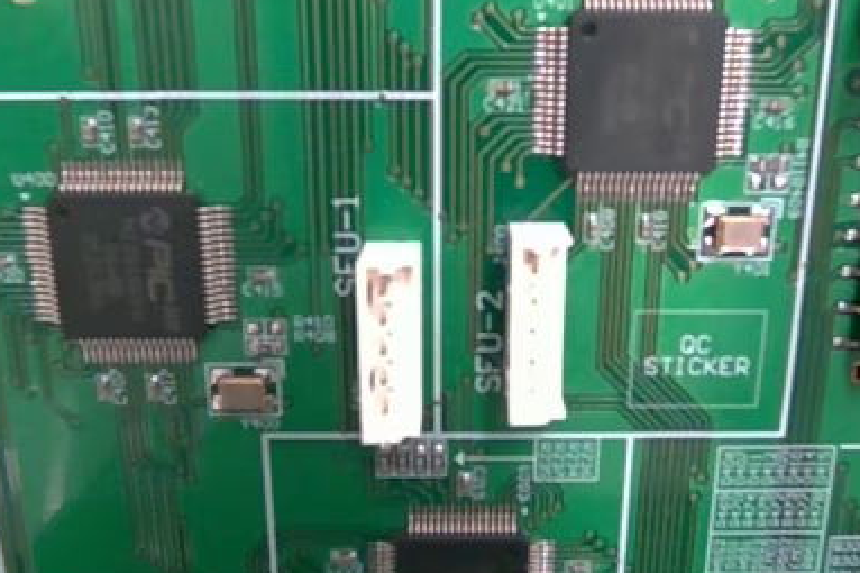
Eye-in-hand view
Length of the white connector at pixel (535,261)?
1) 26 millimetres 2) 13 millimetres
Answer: 2) 13 millimetres
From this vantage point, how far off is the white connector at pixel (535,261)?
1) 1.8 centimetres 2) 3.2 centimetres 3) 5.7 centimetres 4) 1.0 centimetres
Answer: 3) 5.7 centimetres
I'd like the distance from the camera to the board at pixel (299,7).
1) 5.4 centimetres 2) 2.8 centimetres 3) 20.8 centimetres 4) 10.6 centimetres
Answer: 1) 5.4 centimetres
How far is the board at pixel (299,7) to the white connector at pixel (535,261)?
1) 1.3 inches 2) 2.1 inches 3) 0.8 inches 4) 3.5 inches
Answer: 3) 0.8 inches
